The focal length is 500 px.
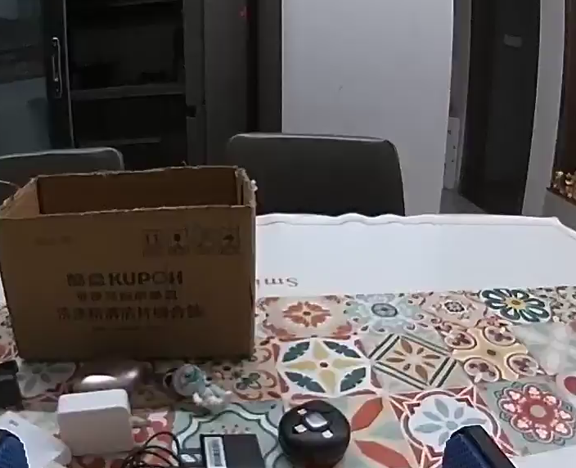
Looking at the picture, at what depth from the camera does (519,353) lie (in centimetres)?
48.2

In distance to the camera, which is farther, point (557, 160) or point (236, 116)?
point (557, 160)

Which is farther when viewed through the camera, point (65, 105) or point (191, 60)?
point (191, 60)

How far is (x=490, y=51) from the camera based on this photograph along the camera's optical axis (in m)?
3.38

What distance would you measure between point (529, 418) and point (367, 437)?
0.15 metres

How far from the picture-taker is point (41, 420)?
14.17 inches

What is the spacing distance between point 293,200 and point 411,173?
860 millimetres

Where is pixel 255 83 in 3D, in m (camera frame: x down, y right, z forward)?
(-0.517, -0.102, 1.681)

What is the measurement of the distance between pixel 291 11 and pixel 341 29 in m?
0.17

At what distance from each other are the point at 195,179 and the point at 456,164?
3.69 m

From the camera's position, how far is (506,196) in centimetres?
327.7

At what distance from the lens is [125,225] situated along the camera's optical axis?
395 millimetres

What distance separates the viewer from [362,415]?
39.3 centimetres

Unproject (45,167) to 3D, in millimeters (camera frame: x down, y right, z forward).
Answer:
(-135, -453, 872)

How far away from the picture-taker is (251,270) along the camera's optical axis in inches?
16.93

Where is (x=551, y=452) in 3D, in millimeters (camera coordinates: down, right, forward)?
(170, 221, 346)

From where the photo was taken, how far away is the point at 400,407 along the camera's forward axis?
40.3 centimetres

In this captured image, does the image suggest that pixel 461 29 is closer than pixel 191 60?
No

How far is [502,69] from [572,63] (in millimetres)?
819

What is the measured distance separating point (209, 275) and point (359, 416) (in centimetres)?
17.3

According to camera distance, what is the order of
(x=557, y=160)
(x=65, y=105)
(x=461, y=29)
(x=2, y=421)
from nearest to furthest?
(x=2, y=421) < (x=65, y=105) < (x=557, y=160) < (x=461, y=29)

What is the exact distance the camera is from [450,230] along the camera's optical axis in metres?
0.84

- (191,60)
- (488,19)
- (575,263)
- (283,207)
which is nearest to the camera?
(575,263)
